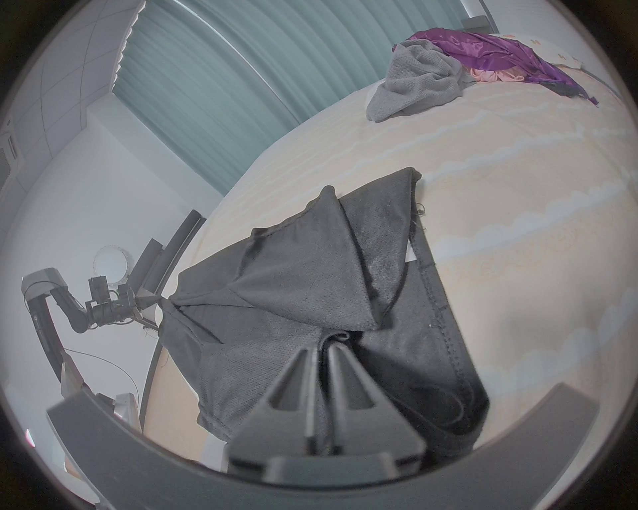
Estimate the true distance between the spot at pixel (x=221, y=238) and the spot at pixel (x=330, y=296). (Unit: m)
0.418 metres
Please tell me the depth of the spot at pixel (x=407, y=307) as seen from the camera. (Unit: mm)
I'd say 86 millimetres.
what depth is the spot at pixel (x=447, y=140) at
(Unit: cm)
Its depth is about 13.7 centimetres.
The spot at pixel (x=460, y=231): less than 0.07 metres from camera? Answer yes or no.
no
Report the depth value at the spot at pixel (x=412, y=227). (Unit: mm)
110 millimetres or so.
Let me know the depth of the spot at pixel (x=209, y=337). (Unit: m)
I'd say 0.163 metres.
